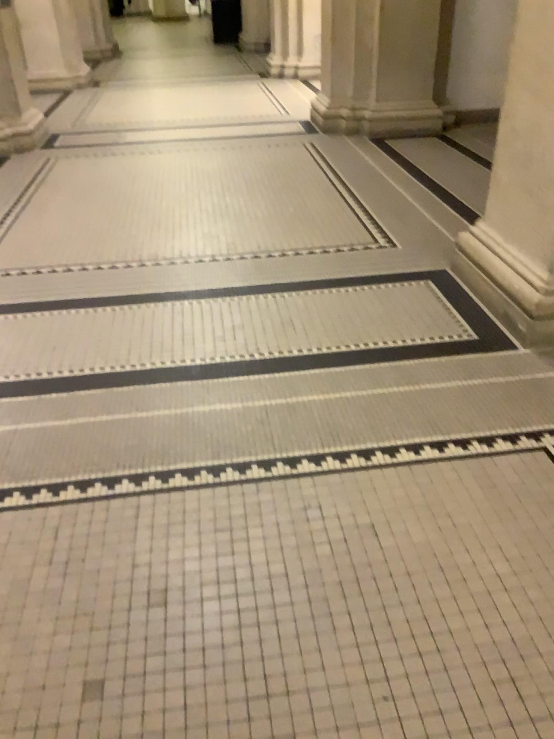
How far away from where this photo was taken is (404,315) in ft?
9.11

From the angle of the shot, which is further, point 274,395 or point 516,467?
point 274,395

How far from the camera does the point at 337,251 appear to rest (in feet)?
11.4

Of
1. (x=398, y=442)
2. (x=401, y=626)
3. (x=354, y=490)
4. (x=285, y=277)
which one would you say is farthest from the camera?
(x=285, y=277)

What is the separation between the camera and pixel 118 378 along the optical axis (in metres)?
2.40

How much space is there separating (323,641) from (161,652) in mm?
368

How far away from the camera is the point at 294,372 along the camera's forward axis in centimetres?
239

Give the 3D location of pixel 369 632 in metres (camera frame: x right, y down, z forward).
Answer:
(0.22, 0.63, 1.43)

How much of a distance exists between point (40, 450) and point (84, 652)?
800 millimetres

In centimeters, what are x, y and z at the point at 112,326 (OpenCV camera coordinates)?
(-73, -16, 276)

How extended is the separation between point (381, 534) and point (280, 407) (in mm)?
657

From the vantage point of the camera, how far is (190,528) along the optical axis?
1.72 metres

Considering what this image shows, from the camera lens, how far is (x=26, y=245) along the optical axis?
3676 millimetres

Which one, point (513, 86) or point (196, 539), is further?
point (513, 86)

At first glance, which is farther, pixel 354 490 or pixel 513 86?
pixel 513 86

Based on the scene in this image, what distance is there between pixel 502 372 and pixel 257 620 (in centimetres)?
139

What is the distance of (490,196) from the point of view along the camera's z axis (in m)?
2.79

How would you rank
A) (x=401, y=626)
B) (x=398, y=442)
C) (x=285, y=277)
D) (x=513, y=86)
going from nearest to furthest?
(x=401, y=626) < (x=398, y=442) < (x=513, y=86) < (x=285, y=277)

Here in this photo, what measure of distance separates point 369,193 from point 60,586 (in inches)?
138

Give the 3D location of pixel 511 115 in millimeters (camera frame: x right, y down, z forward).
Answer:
(985, -1031, 2596)

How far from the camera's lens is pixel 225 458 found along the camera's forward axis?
6.47 ft

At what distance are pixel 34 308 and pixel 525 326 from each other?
2.20m

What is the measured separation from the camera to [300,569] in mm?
1599
